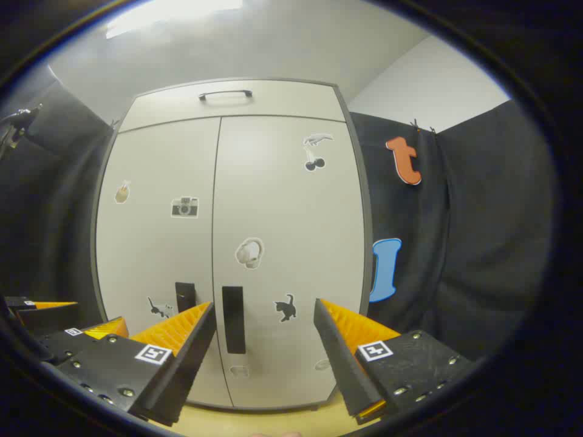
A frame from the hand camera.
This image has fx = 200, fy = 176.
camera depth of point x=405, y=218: 75.5 centimetres
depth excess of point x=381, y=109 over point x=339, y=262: 100.3 centimetres
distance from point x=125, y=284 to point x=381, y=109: 194.0 centimetres
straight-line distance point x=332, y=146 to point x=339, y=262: 23.4 centimetres
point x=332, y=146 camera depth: 33.9 centimetres
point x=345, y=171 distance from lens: 33.2 centimetres
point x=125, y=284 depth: 23.2 centimetres
